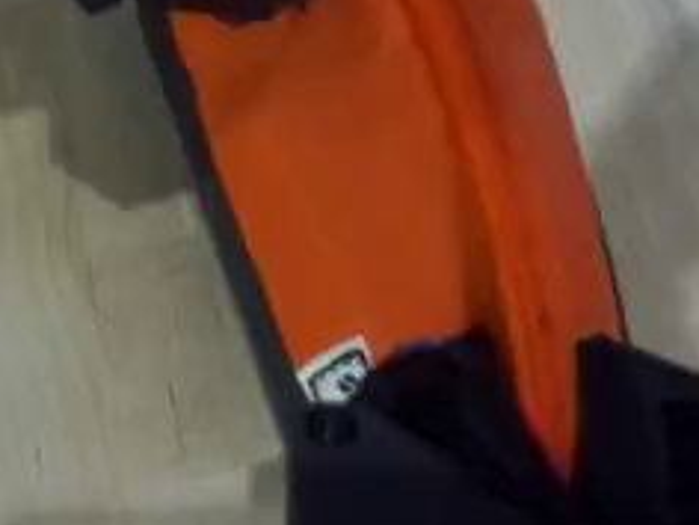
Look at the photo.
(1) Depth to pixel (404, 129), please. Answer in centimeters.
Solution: About 21.0 centimeters
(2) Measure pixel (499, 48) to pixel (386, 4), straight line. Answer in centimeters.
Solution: About 2.3 centimeters
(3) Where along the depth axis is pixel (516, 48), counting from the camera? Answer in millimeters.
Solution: About 211 millimeters
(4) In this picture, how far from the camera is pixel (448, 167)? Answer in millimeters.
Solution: About 206 millimeters
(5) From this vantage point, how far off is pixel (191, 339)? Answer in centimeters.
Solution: About 27.8 centimeters
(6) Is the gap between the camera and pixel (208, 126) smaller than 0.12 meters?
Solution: No
